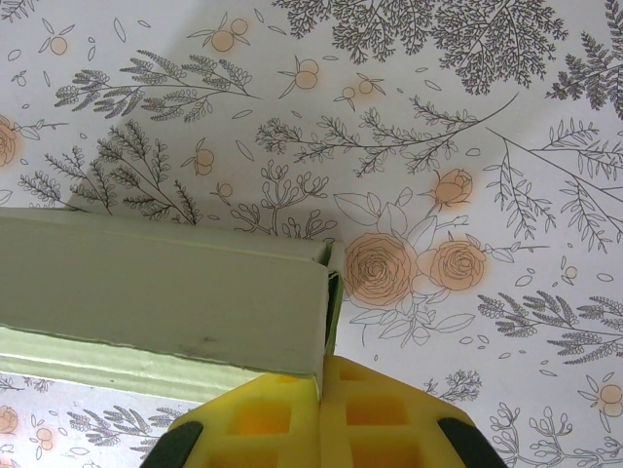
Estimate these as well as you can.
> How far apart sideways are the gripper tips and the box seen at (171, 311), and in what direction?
34 mm to the left
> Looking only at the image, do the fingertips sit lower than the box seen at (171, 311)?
yes
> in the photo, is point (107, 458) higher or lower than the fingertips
lower
